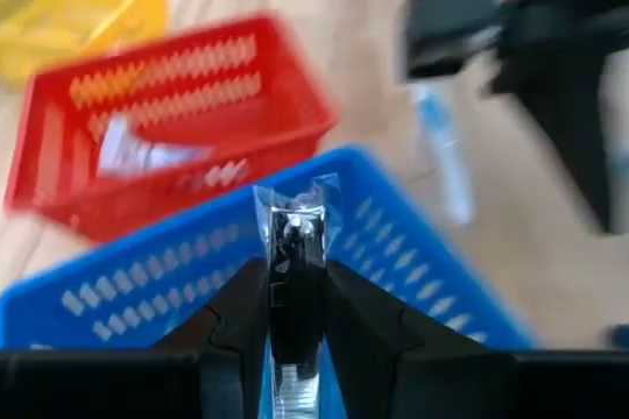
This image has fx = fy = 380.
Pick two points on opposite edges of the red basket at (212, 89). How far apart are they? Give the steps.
Physical size: about 15.3 cm
Opposite edges: (9, 184), (302, 64)
Size in pixels = sqrt((302 - 9)^2 + (184 - 64)^2) = 317 px
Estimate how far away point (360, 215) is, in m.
0.17
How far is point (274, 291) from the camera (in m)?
0.10
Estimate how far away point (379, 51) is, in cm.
29.0
